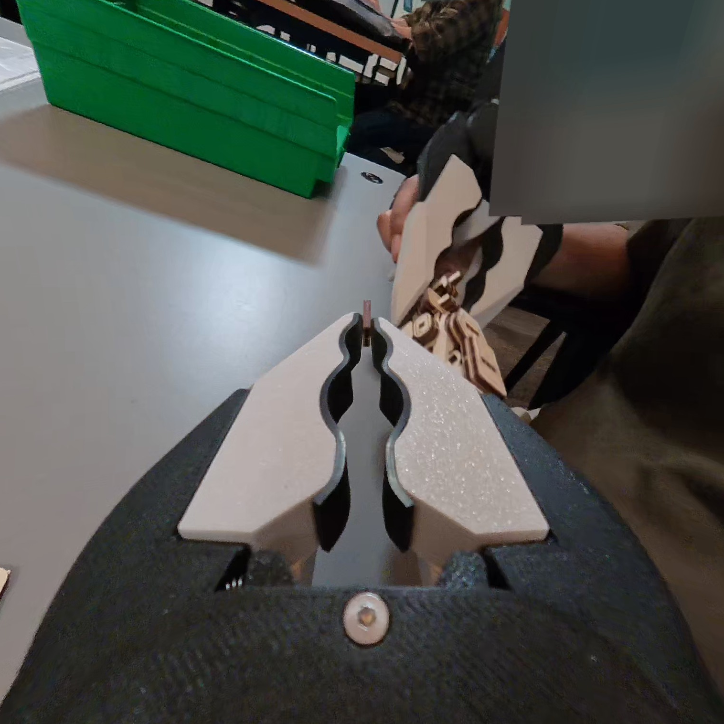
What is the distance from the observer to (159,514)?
0.224 feet

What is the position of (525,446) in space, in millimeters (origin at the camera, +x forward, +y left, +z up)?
(80, -35, -18)

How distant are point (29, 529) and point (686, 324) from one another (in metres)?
0.352

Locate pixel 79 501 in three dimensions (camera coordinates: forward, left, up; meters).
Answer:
(0.155, 0.110, -0.054)

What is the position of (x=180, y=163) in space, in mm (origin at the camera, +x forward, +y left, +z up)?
(386, 180, 198)

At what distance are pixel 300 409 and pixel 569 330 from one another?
36.3cm

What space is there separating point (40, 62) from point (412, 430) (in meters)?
0.500

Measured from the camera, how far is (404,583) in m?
0.172

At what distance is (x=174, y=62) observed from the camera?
1.130 feet

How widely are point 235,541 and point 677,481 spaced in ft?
0.814

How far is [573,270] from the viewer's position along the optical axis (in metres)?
0.345

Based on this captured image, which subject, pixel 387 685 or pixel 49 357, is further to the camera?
pixel 49 357

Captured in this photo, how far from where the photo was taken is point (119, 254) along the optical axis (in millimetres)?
264

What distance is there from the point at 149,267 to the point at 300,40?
164.6 cm

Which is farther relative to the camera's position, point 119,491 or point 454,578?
point 119,491

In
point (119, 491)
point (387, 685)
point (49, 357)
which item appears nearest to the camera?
point (387, 685)

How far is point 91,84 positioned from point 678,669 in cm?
52.5

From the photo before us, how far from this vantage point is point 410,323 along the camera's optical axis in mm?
171

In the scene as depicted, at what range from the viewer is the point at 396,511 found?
0.243ft

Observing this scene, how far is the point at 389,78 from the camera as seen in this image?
5.112 ft

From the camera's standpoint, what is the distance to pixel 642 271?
34.3 centimetres

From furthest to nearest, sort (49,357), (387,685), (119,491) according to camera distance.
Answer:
(49,357) → (119,491) → (387,685)
